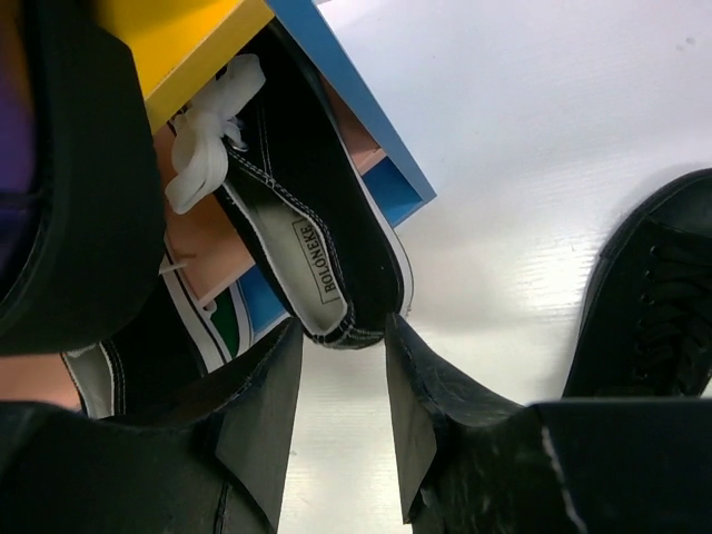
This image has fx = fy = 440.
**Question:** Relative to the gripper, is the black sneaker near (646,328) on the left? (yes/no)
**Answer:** no

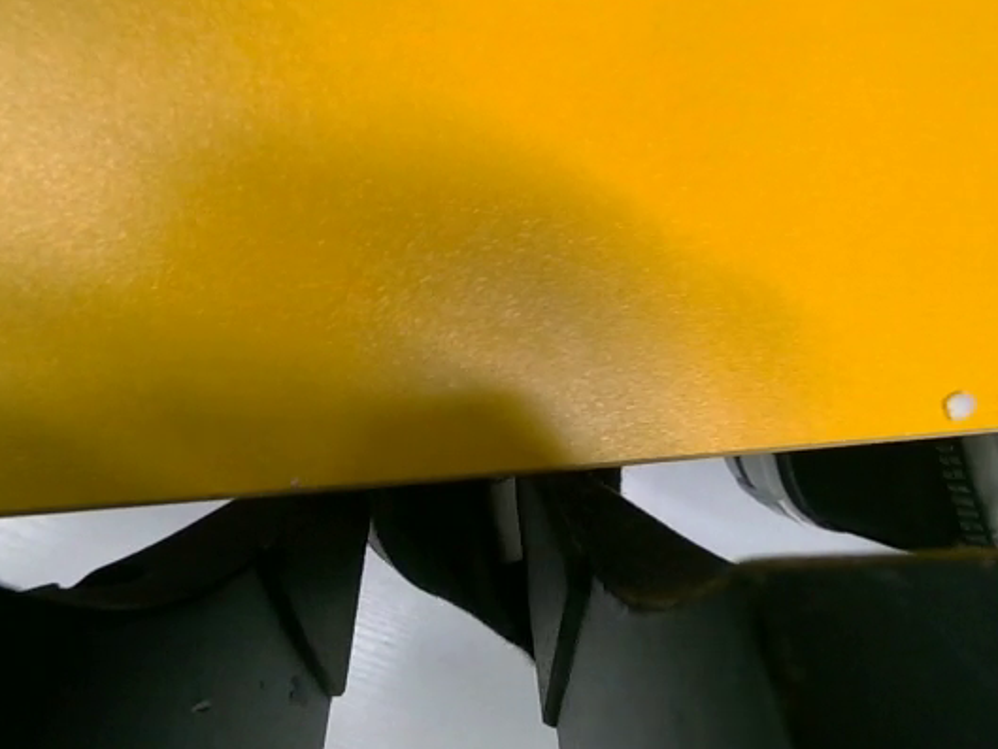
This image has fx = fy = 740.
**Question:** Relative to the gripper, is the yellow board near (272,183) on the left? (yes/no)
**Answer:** yes

